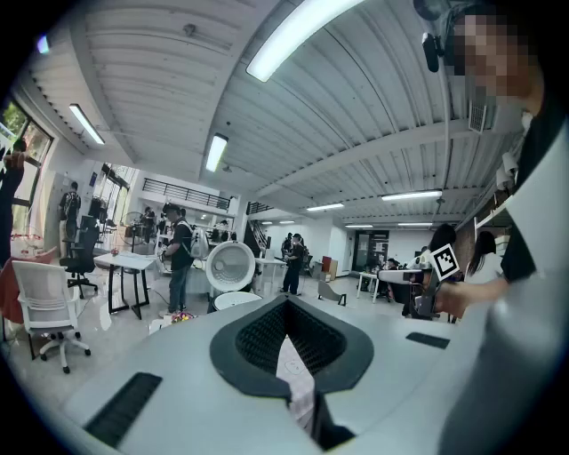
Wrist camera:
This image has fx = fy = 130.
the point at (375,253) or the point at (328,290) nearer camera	The point at (328,290)
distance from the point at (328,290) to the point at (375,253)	402 centimetres
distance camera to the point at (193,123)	148 centimetres
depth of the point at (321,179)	296 centimetres
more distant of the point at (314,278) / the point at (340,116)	The point at (314,278)
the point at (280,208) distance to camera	466 centimetres
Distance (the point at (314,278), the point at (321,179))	374 centimetres
